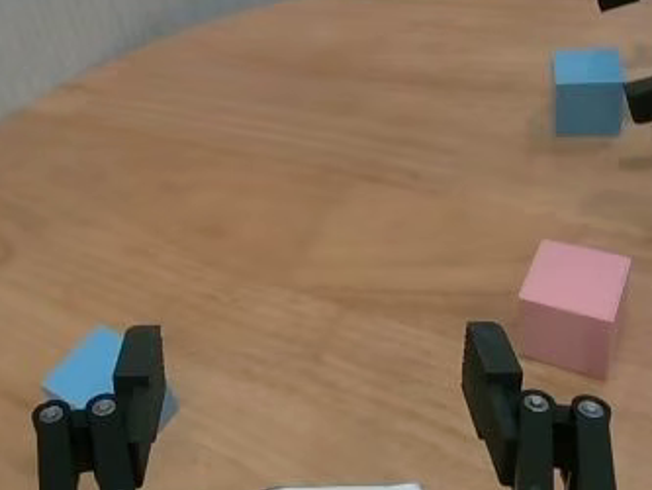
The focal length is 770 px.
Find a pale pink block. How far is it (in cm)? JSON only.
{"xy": [576, 285], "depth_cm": 25.5}
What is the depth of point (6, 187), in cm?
42.5
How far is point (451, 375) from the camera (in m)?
0.271
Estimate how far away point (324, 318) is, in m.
0.304
